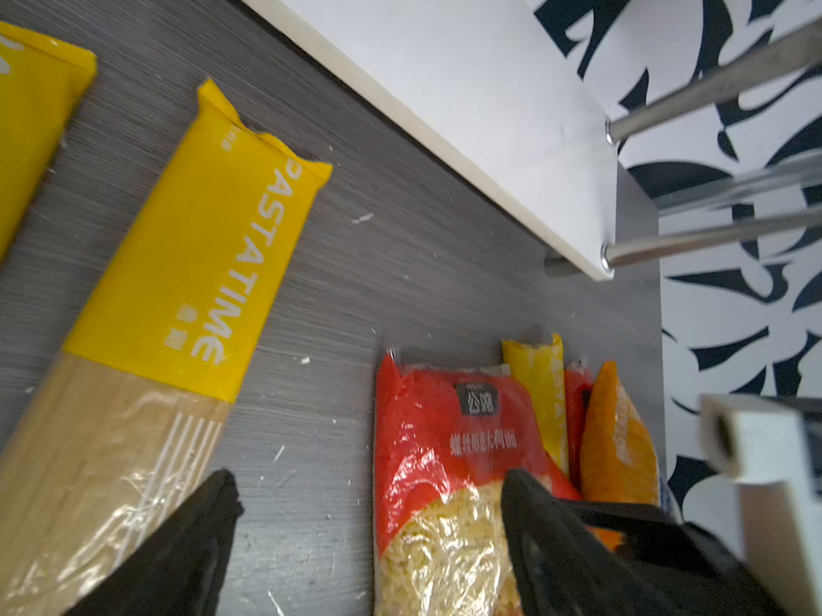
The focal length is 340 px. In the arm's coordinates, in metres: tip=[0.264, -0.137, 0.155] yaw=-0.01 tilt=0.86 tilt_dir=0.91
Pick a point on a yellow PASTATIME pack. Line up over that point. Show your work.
Yellow PASTATIME pack: pixel (177, 309)
Where the gripper would land: (231, 422)
Offset right in the image ≈ -0.038 m
Offset up in the image ≈ 0.058 m
Image right, in the arm's axes = (cos(yaw), sin(yaw)) = (cos(-0.01), sin(-0.01)) = (1.000, -0.010)
Image up, in the arm's axes = (-sin(yaw), cos(yaw)) = (0.010, 1.000)
Move = offset right × image right + offset up × image up = -0.038 × (1.000, -0.010) + 0.058 × (0.010, 1.000) = (-0.037, 0.058) m
Target = tip + move = (0.264, -0.137) + (-0.037, 0.058) = (0.227, -0.079) m
Distance to move = √((-0.037)² + 0.058²) = 0.069 m
Lined up before the move (within 0.02 m)? 0.069 ≥ 0.02, so no
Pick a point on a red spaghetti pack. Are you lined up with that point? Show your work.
Red spaghetti pack: pixel (454, 422)
Where the gripper would land: (231, 422)
Offset right in the image ≈ 0.149 m
Offset up in the image ≈ -0.008 m
Image right, in the arm's axes = (cos(yaw), sin(yaw)) = (cos(-0.01), sin(-0.01)) = (1.000, -0.010)
Image up, in the arm's axes = (-sin(yaw), cos(yaw)) = (0.010, 1.000)
Move = offset right × image right + offset up × image up = 0.149 × (1.000, -0.010) + (-0.008) × (0.010, 1.000) = (0.149, -0.009) m
Target = tip + move = (0.264, -0.137) + (0.149, -0.009) = (0.413, -0.146) m
Distance to move = √(0.149² + (-0.009)²) = 0.149 m
Lined up (within 0.02 m)? 0.149 ≥ 0.02, so no
